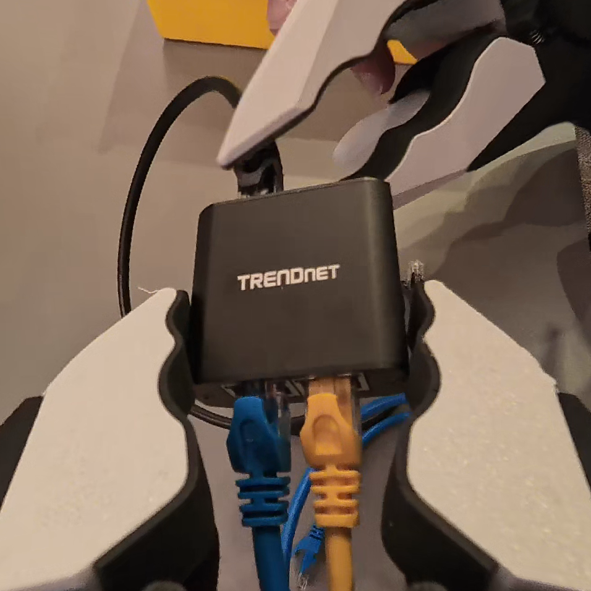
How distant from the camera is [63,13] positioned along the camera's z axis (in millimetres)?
461

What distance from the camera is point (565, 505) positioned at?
0.221 ft

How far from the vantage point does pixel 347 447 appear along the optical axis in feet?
0.339

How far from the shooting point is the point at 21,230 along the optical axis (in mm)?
373

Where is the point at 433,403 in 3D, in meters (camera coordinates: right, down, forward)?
(0.024, 0.019, 0.085)

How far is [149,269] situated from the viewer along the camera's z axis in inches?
14.23

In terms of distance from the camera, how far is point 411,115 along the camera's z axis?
17.9 centimetres

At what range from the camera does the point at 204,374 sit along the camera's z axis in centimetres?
11.3

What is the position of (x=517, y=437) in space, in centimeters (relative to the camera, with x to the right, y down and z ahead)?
(3.6, 2.3, 7.8)

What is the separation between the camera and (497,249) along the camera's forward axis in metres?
0.371

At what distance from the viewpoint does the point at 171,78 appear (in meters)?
0.433

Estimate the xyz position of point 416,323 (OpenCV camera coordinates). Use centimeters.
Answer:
(2.8, 0.7, 11.6)
